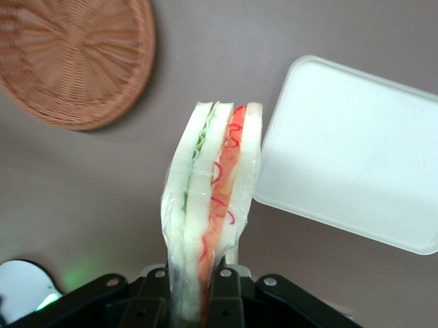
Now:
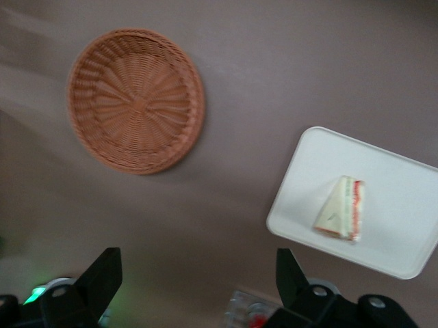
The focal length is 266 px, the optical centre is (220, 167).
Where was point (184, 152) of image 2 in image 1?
[133, 97]
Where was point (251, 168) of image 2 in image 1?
hidden
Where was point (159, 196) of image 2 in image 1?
[114, 159]
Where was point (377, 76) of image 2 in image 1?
out of view
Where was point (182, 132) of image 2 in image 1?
[132, 73]
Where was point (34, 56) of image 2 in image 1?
out of view
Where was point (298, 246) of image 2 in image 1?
[289, 217]
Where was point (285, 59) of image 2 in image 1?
out of view
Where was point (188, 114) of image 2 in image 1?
[138, 48]
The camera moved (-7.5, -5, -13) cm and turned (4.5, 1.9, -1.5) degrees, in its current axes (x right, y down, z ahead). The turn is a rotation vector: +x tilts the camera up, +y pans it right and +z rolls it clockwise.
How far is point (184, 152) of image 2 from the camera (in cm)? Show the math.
In image 1: (133, 97)
Lens distortion: small
With the camera's turn undone = (133, 97) rotated by (-4.5, -1.9, 1.5) degrees = (126, 116)
Shift in x = 126 - 184 = -58 px
Pixels from centre = 126 - 220 = -94 px
Depth = (focal length * move right - pixels from centre * move ahead) / shift = (266 * (-7.5) - (-94) * (-13)) / (-58) = (-1995 - 1222) / (-58) = -3217 / (-58) = 55.5 cm
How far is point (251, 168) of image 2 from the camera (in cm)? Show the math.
In image 1: hidden, so can't triangulate
Depth ~ 60.3 cm
